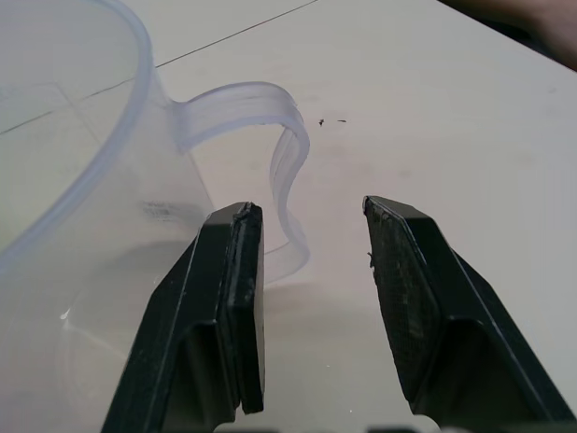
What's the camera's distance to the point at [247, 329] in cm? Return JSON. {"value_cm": 6}
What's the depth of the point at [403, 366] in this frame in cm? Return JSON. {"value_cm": 7}
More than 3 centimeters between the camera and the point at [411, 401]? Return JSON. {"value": true}
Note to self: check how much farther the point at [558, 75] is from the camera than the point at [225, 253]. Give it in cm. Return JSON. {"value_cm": 16}
